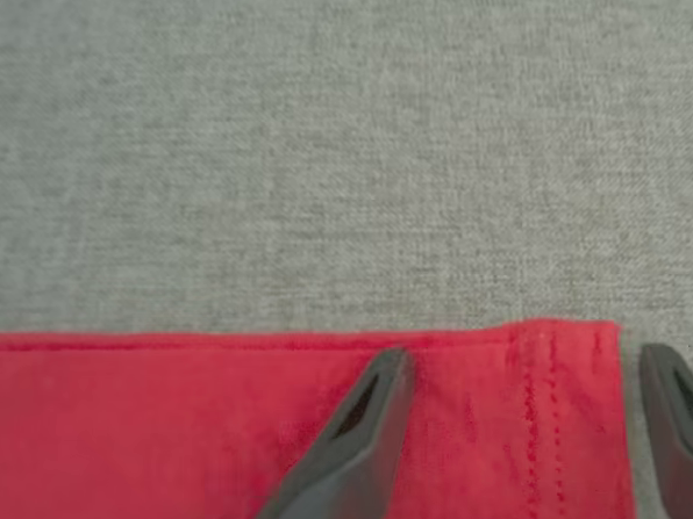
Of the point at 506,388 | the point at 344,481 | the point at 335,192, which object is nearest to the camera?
the point at 344,481

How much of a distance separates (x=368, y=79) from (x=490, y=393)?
72 millimetres

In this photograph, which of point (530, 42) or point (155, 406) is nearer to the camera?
point (155, 406)

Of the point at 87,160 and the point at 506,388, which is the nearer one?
the point at 506,388

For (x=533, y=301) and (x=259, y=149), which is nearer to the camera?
(x=533, y=301)

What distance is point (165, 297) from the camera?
0.114 meters

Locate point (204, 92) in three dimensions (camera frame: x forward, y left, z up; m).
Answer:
(0.133, 0.028, 0.034)

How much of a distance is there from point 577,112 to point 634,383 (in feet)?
0.196

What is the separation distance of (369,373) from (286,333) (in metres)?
0.018

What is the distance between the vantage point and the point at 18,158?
13.2 cm

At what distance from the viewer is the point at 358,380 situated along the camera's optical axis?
9.7 cm

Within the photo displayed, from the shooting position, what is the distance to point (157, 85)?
0.443 feet

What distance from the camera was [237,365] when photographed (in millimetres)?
107

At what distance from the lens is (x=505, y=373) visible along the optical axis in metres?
0.098

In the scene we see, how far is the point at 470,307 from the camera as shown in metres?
0.105

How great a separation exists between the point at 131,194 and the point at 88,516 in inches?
2.29

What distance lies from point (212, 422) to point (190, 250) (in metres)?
0.033

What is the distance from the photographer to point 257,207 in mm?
119

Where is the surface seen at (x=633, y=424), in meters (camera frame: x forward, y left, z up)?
(0.093, -0.050, -0.029)

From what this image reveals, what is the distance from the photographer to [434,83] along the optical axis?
0.127m

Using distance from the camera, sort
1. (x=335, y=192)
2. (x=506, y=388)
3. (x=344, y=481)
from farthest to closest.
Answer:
1. (x=335, y=192)
2. (x=506, y=388)
3. (x=344, y=481)

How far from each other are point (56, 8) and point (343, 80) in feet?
0.218

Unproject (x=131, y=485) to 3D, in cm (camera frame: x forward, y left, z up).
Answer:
(10.2, 3.4, -3.7)
